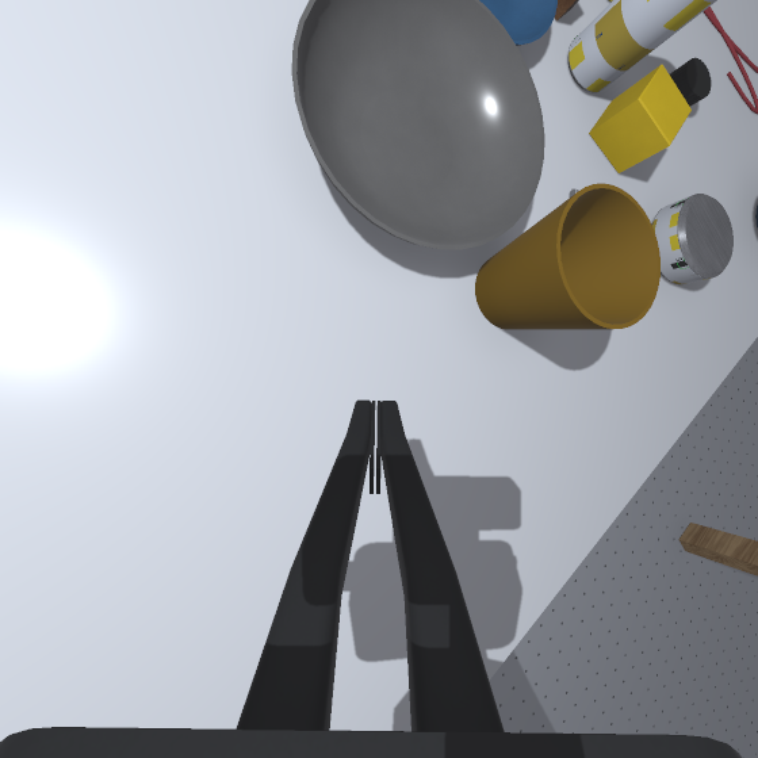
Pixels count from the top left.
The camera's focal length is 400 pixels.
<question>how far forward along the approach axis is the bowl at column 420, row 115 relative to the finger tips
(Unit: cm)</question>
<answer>23 cm</answer>
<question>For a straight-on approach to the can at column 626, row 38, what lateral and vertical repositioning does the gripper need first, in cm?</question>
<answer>right: 20 cm / up: 18 cm</answer>
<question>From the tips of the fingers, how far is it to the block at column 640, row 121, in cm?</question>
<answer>38 cm</answer>
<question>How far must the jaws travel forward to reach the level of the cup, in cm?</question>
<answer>17 cm</answer>
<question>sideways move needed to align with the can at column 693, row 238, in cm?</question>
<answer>right: 30 cm</answer>
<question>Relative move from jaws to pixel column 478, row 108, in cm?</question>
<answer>right: 8 cm / up: 13 cm / forward: 25 cm</answer>
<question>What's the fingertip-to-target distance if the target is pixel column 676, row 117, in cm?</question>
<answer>41 cm</answer>
